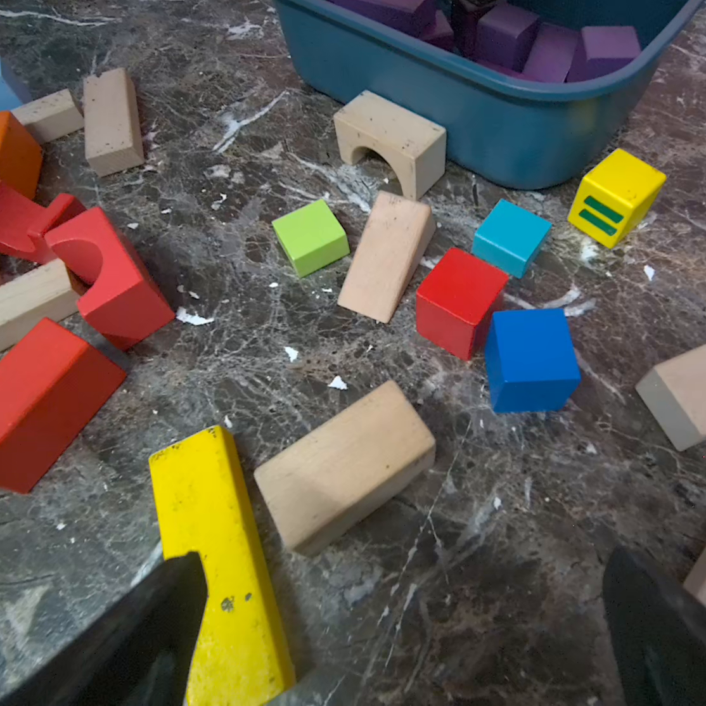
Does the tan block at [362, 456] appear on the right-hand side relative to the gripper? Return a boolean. False
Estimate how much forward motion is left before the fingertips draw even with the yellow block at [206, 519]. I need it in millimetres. Looks like 49 millimetres.
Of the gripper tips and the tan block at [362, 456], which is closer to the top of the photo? The tan block at [362, 456] is closer to the top edge than the gripper tips.
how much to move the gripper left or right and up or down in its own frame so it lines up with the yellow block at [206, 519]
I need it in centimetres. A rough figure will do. The in-plane displacement from the gripper axis to the yellow block at [206, 519] amounts to 7 centimetres left and 4 centimetres down.
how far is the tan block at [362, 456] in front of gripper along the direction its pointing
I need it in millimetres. It's 54 millimetres.
